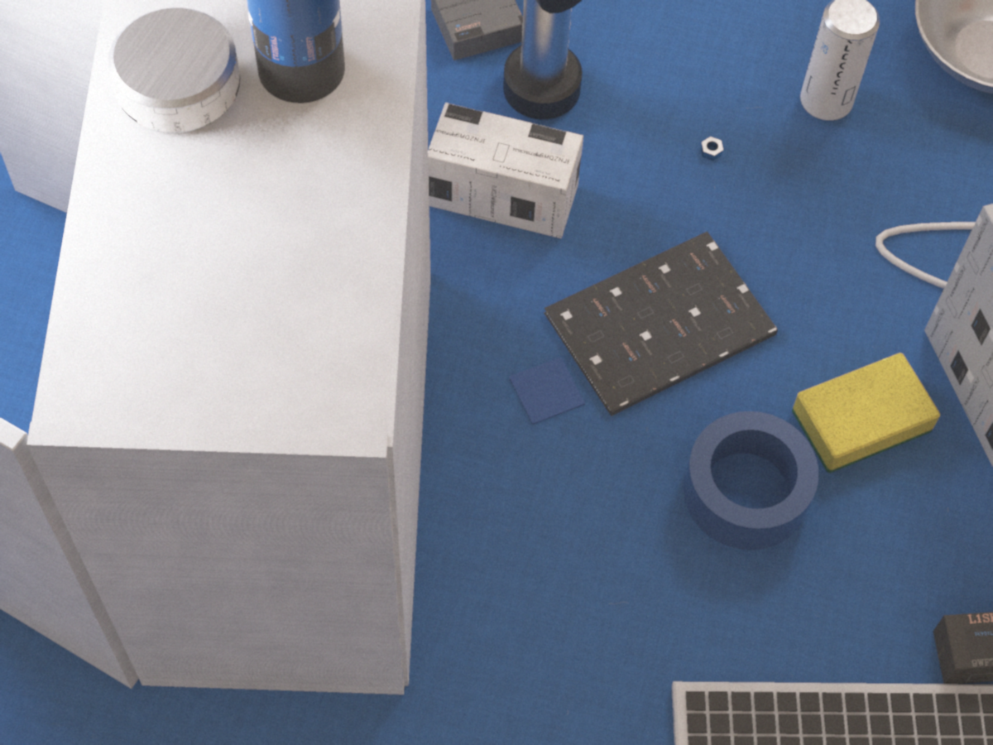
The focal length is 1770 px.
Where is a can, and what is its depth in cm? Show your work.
Pixel: (174, 69)
Endpoints: (112, 85), (236, 54)
Apparent span = √((236 - 112)² + (85 - 54)²) = 128 px
Real span ≈ 8.4 cm
Distance from the camera = focal length · real span / apparent span = 1770 · 8.4 / 128 = 116.2 cm
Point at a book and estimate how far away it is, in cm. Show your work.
Pixel: (659, 323)
Endpoints: (576, 363), (743, 280)
Apparent span = √((743 - 576)² + (363 - 280)²) = 186 px
Real span ≈ 18.3 cm
Distance from the camera = focal length · real span / apparent span = 1770 · 18.3 / 186 = 174.1 cm
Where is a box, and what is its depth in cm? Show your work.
Pixel: (503, 170)
Endpoints: (490, 220), (514, 119)
Apparent span = √((514 - 490)² + (220 - 119)²) = 104 px
Real span ≈ 10.2 cm
Distance from the camera = focal length · real span / apparent span = 1770 · 10.2 / 104 = 173.6 cm
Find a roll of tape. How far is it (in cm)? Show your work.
Pixel: (765, 444)
Endpoints: (722, 543), (776, 417)
Apparent span = √((776 - 722)² + (543 - 417)²) = 137 px
Real span ≈ 12.1 cm
Distance from the camera = focal length · real span / apparent span = 1770 · 12.1 / 137 = 156.3 cm
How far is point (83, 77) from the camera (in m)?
1.464
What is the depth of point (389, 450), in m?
1.086
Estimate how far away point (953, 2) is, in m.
1.828
